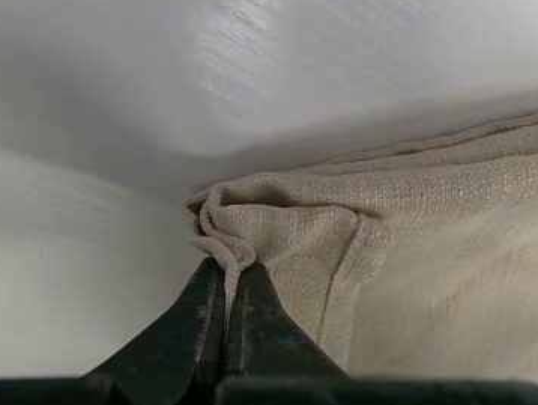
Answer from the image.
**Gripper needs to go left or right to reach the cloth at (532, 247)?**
Hmm, right.

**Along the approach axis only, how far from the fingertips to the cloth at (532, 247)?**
The cloth at (532, 247) is 3.0 cm ahead.

